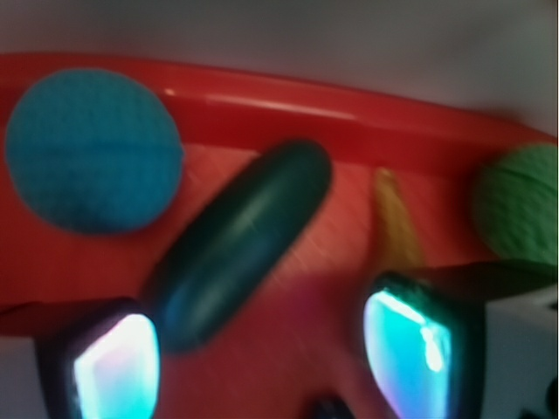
**Give your best guess for how wide the plastic pickle is. Give it in cm. Reply in plain English.**
My estimate is 2 centimetres.

**From end to end, how long is the plastic pickle in cm? Reply in plain English.**
It comes to about 6 centimetres.

**the depth at the blue ball in cm? Reply in plain English.**
Its depth is about 6 centimetres.

**What distance separates the blue ball located at (92,148) from the plastic pickle located at (240,240) in cm? Reply in plain English.**
Roughly 4 centimetres.

